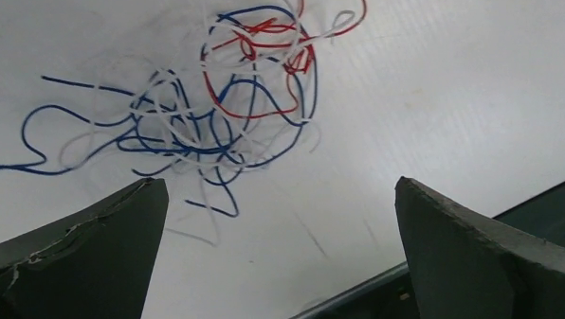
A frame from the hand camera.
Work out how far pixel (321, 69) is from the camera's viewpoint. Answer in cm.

~25.1 centimetres.

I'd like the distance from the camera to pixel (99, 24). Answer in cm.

~22.0 centimetres.

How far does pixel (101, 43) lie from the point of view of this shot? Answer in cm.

~22.5 centimetres.

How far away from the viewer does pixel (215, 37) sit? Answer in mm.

~232 millimetres.

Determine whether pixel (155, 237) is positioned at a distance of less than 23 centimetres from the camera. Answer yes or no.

Yes.

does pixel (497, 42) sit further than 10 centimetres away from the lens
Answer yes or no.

Yes.

